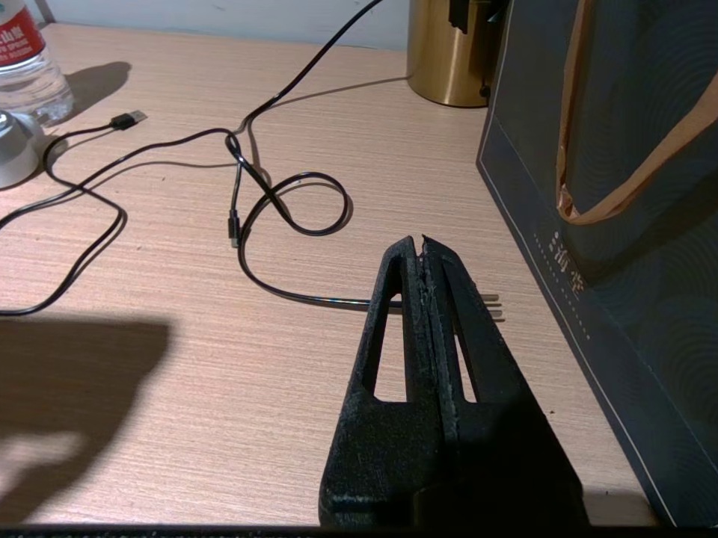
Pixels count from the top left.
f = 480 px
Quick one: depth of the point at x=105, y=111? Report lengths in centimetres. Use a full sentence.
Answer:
The depth of the point at x=105, y=111 is 49.3 cm.
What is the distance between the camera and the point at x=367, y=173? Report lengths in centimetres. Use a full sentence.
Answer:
The camera is separated from the point at x=367, y=173 by 41.8 cm.
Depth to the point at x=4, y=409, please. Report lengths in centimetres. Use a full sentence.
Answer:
The distance between the lens and the point at x=4, y=409 is 28.6 cm.
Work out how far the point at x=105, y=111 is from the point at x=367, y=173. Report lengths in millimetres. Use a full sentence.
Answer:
The vector from the point at x=105, y=111 to the point at x=367, y=173 has a length of 282 mm.
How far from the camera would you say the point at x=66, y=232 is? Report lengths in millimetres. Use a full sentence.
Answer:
The estimated depth of the point at x=66, y=232 from the camera is 383 mm.
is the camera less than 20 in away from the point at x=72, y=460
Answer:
Yep
